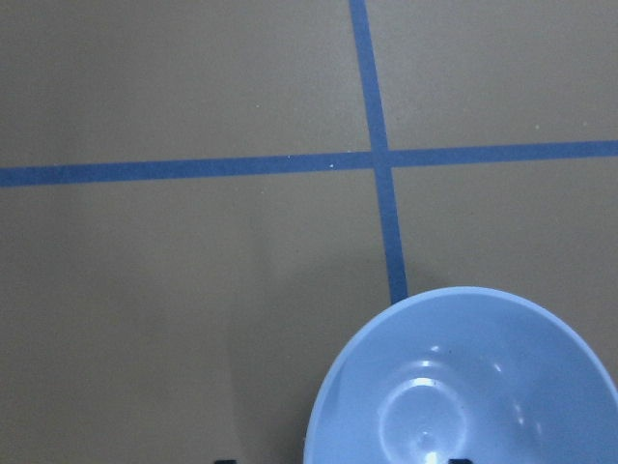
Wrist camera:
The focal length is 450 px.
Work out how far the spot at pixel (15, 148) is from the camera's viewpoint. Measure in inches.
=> 8.9
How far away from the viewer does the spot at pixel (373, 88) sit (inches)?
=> 10.1
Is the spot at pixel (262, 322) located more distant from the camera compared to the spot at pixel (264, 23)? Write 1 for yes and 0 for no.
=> 0
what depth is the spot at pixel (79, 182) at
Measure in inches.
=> 8.9
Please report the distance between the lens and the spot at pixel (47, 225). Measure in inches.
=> 8.7
